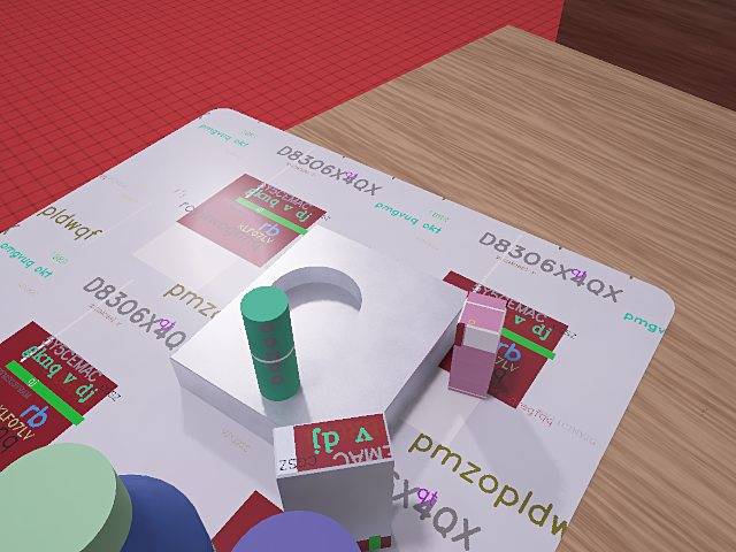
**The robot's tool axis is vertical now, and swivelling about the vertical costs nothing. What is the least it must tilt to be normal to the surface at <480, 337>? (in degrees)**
90 degrees.

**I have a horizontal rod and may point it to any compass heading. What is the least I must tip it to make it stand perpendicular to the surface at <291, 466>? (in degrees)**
89 degrees.

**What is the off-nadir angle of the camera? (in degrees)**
45 degrees.

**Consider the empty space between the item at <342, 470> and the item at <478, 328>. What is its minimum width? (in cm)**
6.8 cm.

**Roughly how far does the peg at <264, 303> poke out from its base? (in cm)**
5.6 cm.

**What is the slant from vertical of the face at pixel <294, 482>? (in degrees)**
0 degrees.

